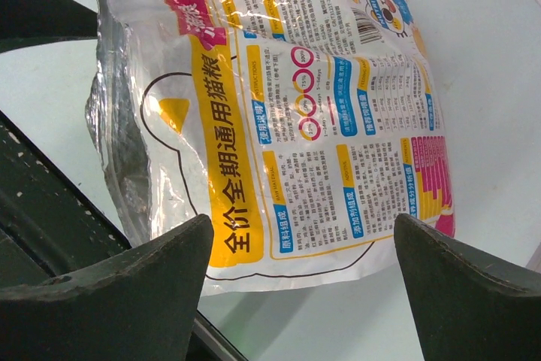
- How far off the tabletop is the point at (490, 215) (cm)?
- 0.0 cm
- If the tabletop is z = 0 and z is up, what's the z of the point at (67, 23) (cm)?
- 10.4 cm
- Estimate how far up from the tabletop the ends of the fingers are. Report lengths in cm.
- 21.9 cm
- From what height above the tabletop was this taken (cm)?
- 36.4 cm
